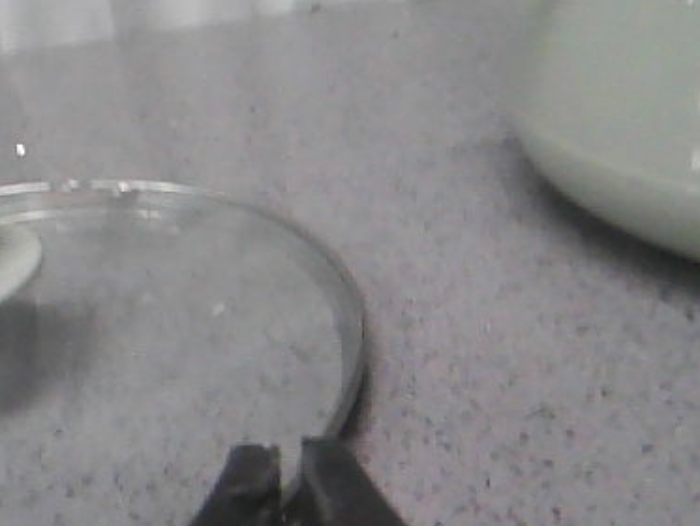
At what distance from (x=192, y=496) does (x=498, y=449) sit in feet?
0.243

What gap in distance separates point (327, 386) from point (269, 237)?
0.318ft

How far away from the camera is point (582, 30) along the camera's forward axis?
0.872 ft

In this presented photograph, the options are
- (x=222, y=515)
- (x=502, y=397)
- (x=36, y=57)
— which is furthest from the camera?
(x=36, y=57)

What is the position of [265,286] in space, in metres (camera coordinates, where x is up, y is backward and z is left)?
(-0.008, -0.303, 0.028)

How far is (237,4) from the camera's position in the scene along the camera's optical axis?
2.139ft

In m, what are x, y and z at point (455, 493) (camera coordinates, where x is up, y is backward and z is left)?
(-0.053, -0.213, -0.024)

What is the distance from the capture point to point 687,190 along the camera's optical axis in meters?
0.252

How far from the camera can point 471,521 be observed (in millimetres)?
205

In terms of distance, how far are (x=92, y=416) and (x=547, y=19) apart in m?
0.175

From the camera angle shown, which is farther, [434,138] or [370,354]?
[434,138]

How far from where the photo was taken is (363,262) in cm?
31.3

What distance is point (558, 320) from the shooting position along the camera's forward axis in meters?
0.273

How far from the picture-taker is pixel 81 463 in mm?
230

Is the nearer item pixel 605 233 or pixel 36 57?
pixel 605 233

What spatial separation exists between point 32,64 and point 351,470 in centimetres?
54.9

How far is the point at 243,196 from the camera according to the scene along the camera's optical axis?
36.9cm

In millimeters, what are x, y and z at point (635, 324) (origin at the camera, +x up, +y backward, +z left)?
(-17, -268, -80)

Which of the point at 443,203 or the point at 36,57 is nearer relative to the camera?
the point at 443,203

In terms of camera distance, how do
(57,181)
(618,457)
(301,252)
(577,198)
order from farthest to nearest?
(57,181) > (301,252) > (577,198) > (618,457)

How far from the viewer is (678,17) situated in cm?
23.7

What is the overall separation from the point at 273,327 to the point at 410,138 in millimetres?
160

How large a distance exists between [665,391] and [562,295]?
0.052 m
